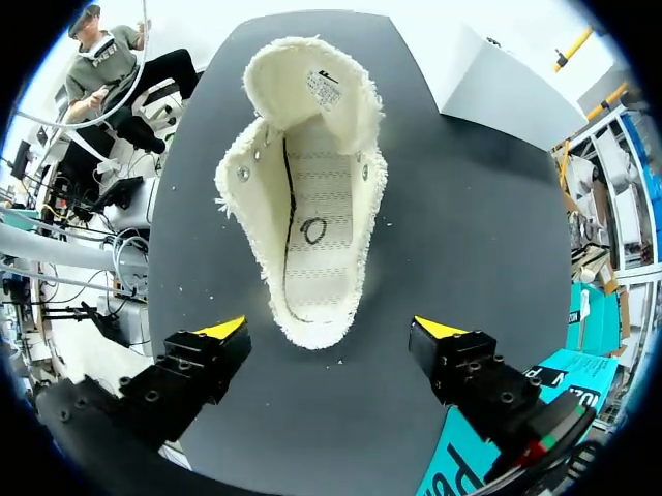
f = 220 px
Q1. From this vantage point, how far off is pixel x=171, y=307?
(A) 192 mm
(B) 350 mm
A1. (A)

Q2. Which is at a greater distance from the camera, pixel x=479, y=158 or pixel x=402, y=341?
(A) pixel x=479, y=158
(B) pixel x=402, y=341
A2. (A)

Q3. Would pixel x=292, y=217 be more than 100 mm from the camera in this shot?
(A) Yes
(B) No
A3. (A)

